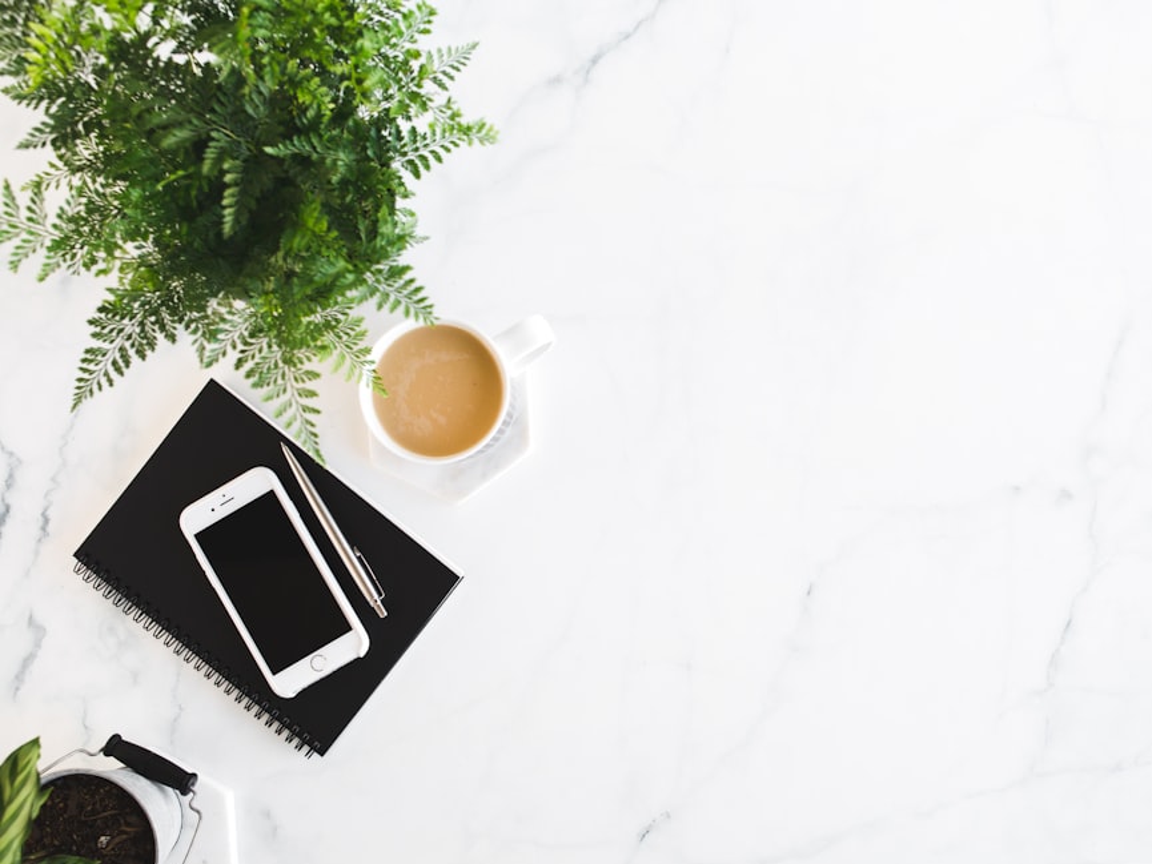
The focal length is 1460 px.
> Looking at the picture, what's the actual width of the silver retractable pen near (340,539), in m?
0.009 m
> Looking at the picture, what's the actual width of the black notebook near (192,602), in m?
0.151 m
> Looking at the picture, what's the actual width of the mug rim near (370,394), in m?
0.089 m
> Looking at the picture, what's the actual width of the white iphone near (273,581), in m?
0.069 m
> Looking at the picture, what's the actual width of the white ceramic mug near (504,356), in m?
0.079 m
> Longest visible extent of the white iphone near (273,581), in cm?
13.5 cm
